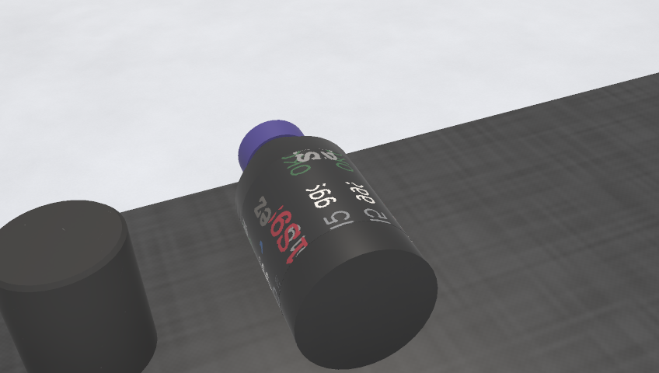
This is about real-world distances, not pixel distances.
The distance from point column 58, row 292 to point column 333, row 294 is 79 mm.
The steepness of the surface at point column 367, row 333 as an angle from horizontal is 90°.
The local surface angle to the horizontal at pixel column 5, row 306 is 90°.
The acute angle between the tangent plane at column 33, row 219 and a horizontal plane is 0°.
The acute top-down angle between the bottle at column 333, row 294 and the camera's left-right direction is 69°.
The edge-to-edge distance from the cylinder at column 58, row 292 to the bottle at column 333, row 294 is 39 mm.
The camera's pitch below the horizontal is 35°.
